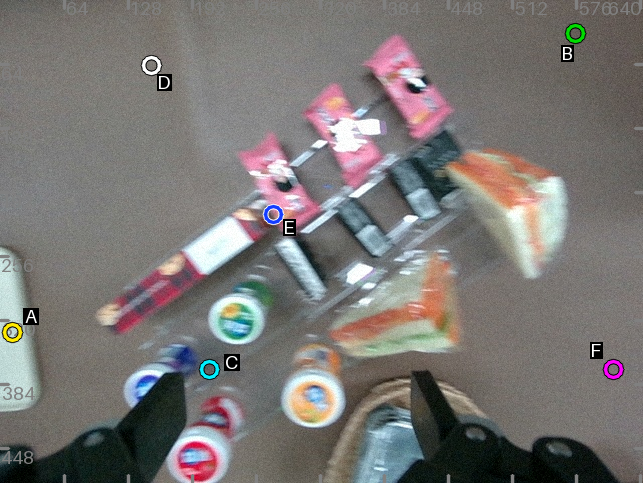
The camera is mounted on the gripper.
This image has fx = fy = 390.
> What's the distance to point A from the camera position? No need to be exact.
~24 inches
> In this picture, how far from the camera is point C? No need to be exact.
~23 inches
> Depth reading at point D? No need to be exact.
~22 inches
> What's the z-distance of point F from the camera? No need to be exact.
~23 inches
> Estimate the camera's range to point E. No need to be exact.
~22 inches
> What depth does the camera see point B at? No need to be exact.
~21 inches
